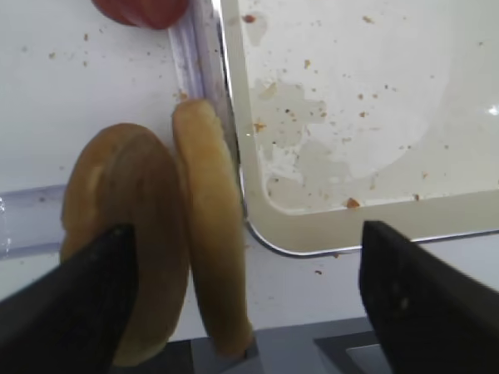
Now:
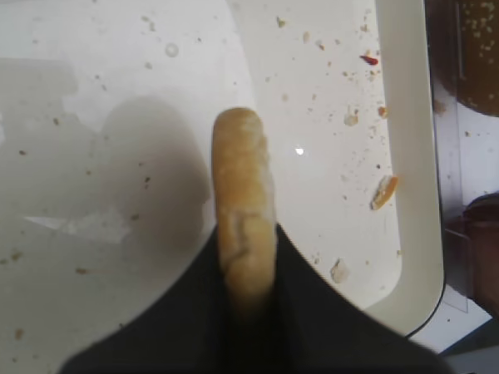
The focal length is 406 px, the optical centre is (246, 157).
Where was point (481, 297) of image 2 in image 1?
out of view
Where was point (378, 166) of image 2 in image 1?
out of view
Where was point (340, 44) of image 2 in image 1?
out of view
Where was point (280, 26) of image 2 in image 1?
out of view
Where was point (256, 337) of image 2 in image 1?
moved
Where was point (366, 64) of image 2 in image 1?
out of view
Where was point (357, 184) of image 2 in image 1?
out of view
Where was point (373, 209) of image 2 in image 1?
out of view
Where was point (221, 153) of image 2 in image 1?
moved
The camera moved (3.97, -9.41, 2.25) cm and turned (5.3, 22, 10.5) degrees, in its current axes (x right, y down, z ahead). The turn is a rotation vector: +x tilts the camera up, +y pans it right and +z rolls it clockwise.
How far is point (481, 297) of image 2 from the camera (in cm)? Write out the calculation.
Same point in image 1: out of view, so can't triangulate
Estimated depth ≈ 24.1 cm
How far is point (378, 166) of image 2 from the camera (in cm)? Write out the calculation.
Same point in image 1: out of view, so can't triangulate
Estimated depth ≈ 23.7 cm
